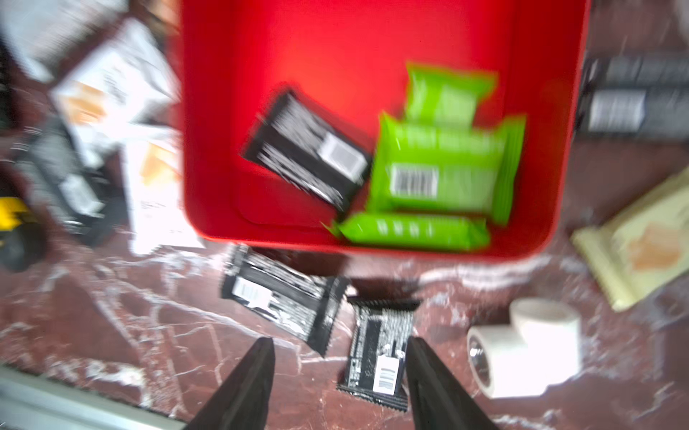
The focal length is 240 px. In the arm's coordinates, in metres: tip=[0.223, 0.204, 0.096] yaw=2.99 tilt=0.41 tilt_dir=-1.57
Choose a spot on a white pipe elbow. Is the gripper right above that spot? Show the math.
White pipe elbow: pixel (523, 346)
Spot straight below the gripper: (346, 284)
Error right in the picture ~ 0.110 m
Error up in the picture ~ -0.030 m
Picture right, in the arm's axes = (cos(yaw), sin(yaw)) = (cos(2.99), sin(2.99)) = (-0.989, 0.151)
Picture up, in the arm's axes = (-sin(yaw), cos(yaw)) = (-0.151, -0.989)
Move = error right * picture right + error up * picture up = 0.110 * (-0.989, 0.151) + (-0.030) * (-0.151, -0.989) = (-0.104, 0.046) m
Target = tip + move = (0.223, 0.204) + (-0.104, 0.046) = (0.119, 0.250) m
Distance to move = sqrt((-0.104)**2 + 0.046**2) = 0.114 m
Lined up (within 0.02 m)? 0.114 >= 0.02, so no
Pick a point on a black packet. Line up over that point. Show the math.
Black packet: pixel (375, 353)
Spot straight below the gripper: (346, 284)
Error right in the picture ~ 0.021 m
Error up in the picture ~ -0.049 m
Picture right, in the arm's axes = (cos(yaw), sin(yaw)) = (cos(2.99), sin(2.99)) = (-0.989, 0.151)
Picture up, in the arm's axes = (-sin(yaw), cos(yaw)) = (-0.151, -0.989)
Move = error right * picture right + error up * picture up = 0.021 * (-0.989, 0.151) + (-0.049) * (-0.151, -0.989) = (-0.013, 0.052) m
Target = tip + move = (0.223, 0.204) + (-0.013, 0.052) = (0.210, 0.256) m
Distance to move = sqrt((-0.013)**2 + 0.052**2) = 0.054 m
Lined up before the move (within 0.02 m)? 0.054 >= 0.02, so no
